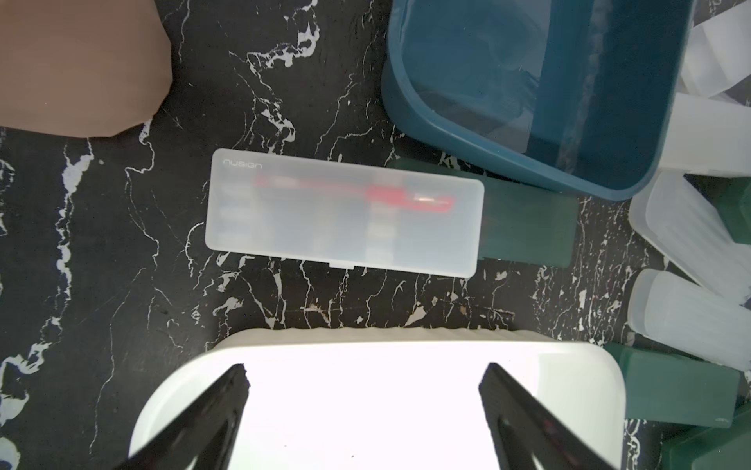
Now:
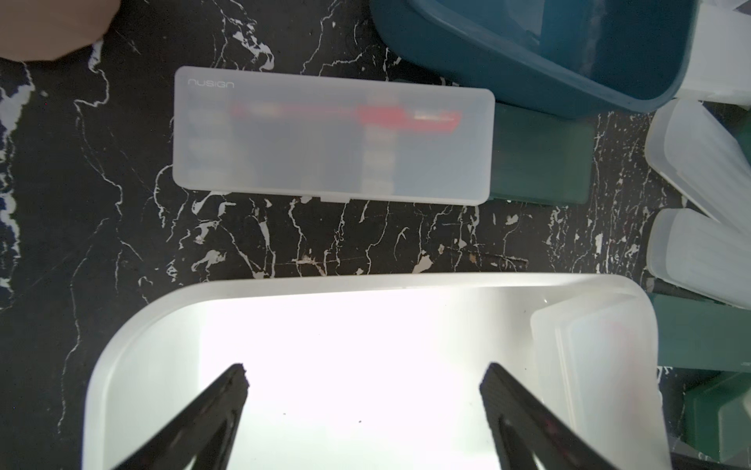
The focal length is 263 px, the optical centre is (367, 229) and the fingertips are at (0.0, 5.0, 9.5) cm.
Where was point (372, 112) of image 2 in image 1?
[377, 193]
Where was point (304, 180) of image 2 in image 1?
[316, 246]
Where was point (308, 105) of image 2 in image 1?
[323, 184]
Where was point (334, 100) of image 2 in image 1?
[345, 181]
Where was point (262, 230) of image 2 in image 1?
[276, 281]
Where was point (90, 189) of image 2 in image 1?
[133, 243]
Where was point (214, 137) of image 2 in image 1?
[242, 207]
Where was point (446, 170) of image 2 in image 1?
[438, 246]
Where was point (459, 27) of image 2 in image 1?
[455, 134]
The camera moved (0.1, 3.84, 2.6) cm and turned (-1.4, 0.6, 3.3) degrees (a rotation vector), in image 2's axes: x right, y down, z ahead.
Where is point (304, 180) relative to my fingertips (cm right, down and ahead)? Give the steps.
In image 1: (316, 246)
Lens distortion: small, but non-square pixels can throw off triangulation
Depth by eye ≈ 16.3 cm
Right of the camera ≈ -3.9 cm
Down from the camera ≈ -2.8 cm
Offset = (right, down, depth) − fingertips = (-3.9, -2.8, 16.3) − (0.0, 5.0, 9.5) = (-3.9, -7.8, 6.8) cm
Between the fingers? no
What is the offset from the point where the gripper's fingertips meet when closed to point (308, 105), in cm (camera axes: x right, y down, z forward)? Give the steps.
In image 1: (323, 184)
Lens distortion: small
With the camera's turn undone = (323, 184) rotated by (1.4, -0.6, -3.3) degrees = (317, 180)
Parallax in y = 180 − 105 = 75 px
Pixels from centre = 180 − 229 = -49 px
Depth = (focal length × move down − pixels from centre × move ahead) / parallax = (263 × 3.84 − (-49) × 2.6) / 75 = (1009.92 − (-127.4)) / 75 = 1137.32 / 75 = 15.2 cm
Right of the camera ≈ -3.4 cm
Down from the camera ≈ -6.7 cm
Offset = (right, down, depth) − fingertips = (-3.4, -6.7, 15.2) − (0.0, 5.0, 9.5) = (-3.4, -11.7, 5.7) cm
Between the fingers? no
